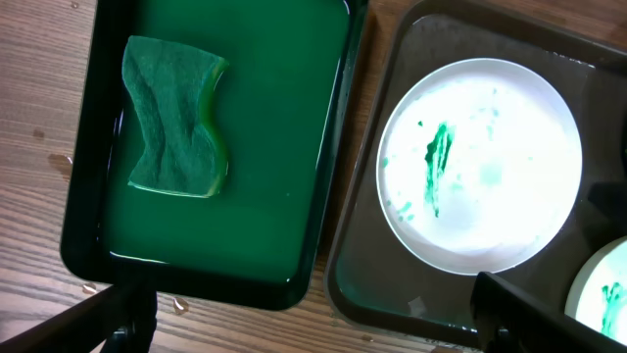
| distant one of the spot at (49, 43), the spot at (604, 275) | the spot at (604, 275) |
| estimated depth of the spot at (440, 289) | 29.8 centimetres |
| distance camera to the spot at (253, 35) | 26.2 centimetres |
